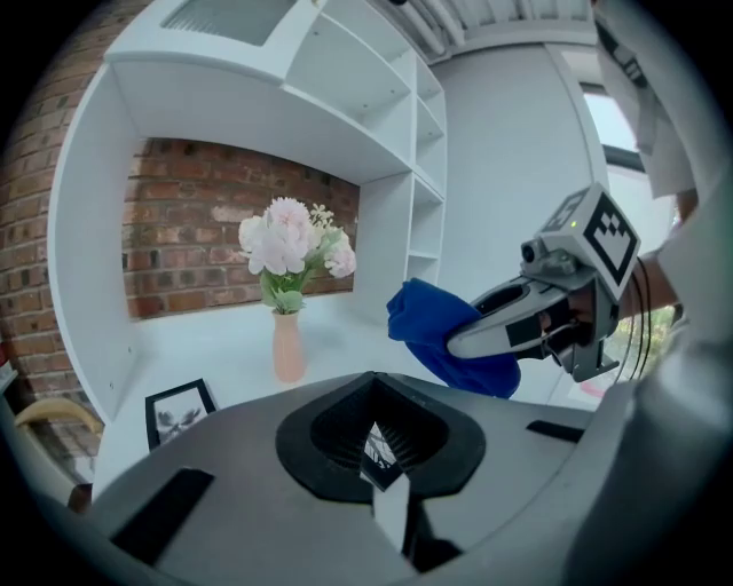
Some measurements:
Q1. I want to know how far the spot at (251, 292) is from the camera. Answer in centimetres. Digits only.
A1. 46.9

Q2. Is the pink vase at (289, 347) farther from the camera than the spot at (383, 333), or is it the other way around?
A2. spot at (383, 333)

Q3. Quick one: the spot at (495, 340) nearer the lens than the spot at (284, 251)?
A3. yes

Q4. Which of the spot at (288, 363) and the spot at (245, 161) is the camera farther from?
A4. spot at (245, 161)

